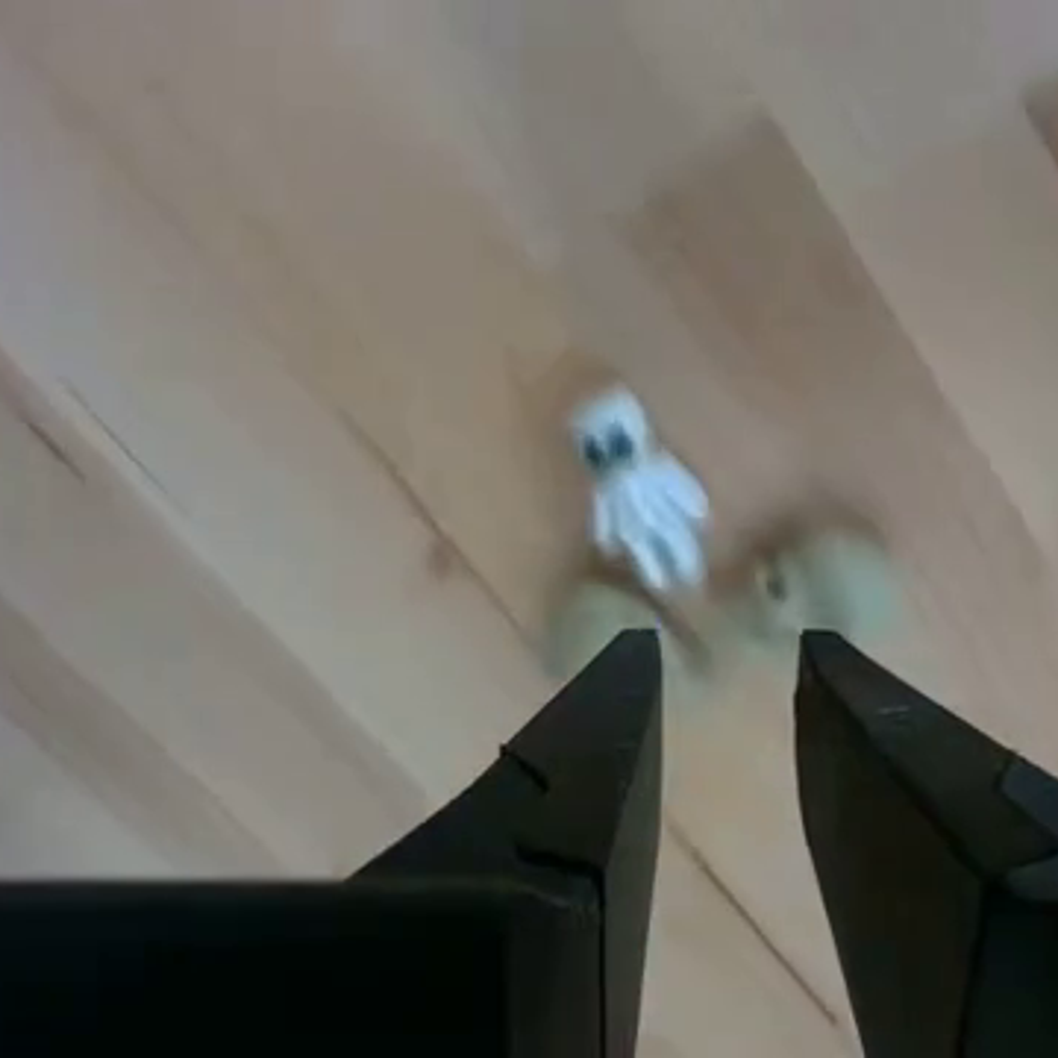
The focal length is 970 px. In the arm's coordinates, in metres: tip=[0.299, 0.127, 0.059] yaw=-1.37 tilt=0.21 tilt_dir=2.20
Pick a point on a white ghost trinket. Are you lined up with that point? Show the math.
White ghost trinket: at (639, 504)
Going straight down, the gripper lands at: (790, 474)
Gap right in the image ~ -0.024 m
Gap up in the image ~ -0.002 m
Image right, in the arm's axes = (cos(yaw), sin(yaw)) = (cos(-1.37), sin(-1.37)) = (0.199, -0.980)
Image up, in the arm's axes = (-sin(yaw), cos(yaw)) = (0.980, 0.199)
Move = gap right * image right + gap up * image up = -0.024 * (0.199, -0.980) + (-0.002) * (0.980, 0.199) = (-0.007, 0.023) m
Target = tip + move = (0.299, 0.127) + (-0.007, 0.023) = (0.292, 0.150) m
Distance to move = sqrt((-0.007)**2 + 0.023**2) = 0.024 m
Lined up (within 0.02 m)? 0.024 >= 0.02, so no
